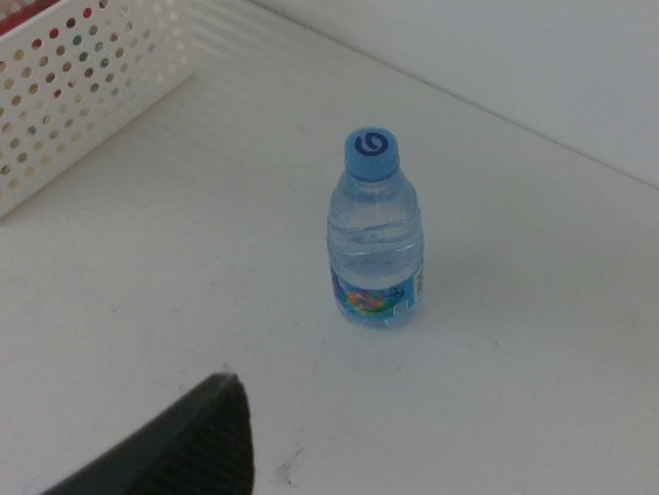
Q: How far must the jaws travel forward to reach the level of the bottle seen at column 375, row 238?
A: 341 mm ahead.
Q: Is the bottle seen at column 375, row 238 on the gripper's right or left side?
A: Left!
